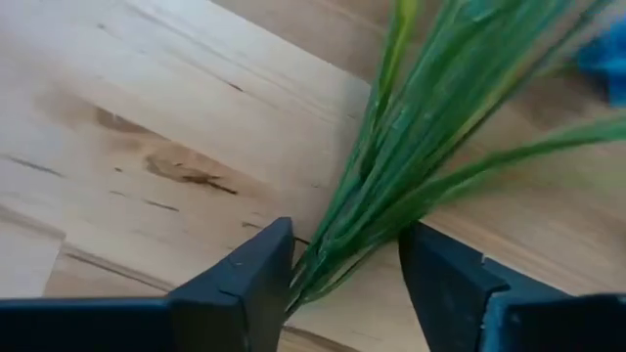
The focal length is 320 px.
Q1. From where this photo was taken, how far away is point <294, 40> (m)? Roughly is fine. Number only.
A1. 0.10

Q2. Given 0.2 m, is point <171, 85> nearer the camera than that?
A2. yes

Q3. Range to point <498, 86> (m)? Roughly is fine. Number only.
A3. 0.09

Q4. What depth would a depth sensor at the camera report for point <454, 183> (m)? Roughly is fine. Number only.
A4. 0.10

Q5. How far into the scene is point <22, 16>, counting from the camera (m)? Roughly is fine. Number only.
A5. 0.09

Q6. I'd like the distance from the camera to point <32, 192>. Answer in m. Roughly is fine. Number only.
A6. 0.10

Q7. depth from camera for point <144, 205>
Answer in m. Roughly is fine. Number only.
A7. 0.10

